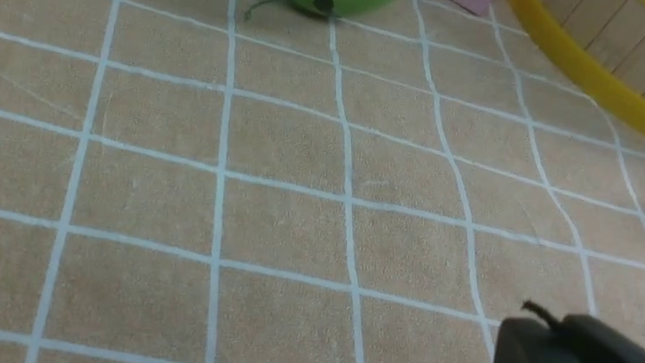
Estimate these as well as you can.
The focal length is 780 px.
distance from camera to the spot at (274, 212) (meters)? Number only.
0.270
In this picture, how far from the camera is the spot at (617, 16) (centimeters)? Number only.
39.9
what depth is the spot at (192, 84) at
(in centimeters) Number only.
29.6
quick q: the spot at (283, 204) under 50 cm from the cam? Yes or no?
yes
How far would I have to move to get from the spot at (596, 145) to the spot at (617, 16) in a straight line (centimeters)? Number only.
6.6
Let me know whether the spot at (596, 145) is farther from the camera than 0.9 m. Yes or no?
no
